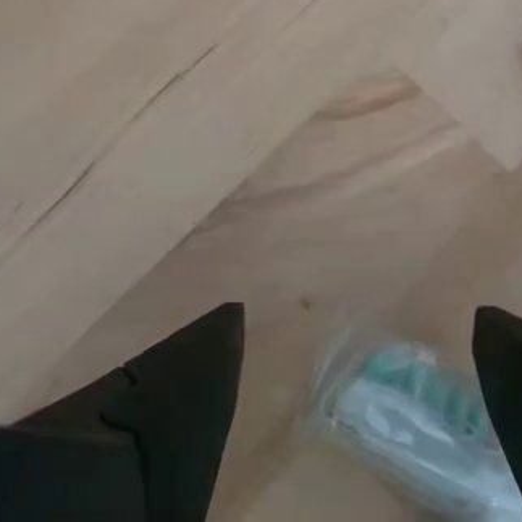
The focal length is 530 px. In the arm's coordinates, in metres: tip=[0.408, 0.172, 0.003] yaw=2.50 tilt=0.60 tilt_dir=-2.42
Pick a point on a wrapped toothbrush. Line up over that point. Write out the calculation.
Wrapped toothbrush: at (409, 401)
Where the gripper would land: (359, 326)
Offset right in the picture ~ 0.010 m
Offset up in the picture ~ -0.016 m
Picture right, in the arm's axes = (cos(yaw), sin(yaw)) = (cos(2.50), sin(2.50)) = (-0.801, 0.598)
Picture up, in the arm's axes = (-sin(yaw), cos(yaw)) = (-0.598, -0.801)
Move = offset right * picture right + offset up * picture up = 0.010 * (-0.801, 0.598) + (-0.016) * (-0.598, -0.801) = (0.002, 0.019) m
New position = tip + move = (0.408, 0.172) + (0.002, 0.019) = (0.410, 0.191) m
Distance to move = sqrt(0.002**2 + 0.019**2) = 0.019 m
Already lined up (within 0.02 m)? 0.019 < 0.02, so yes
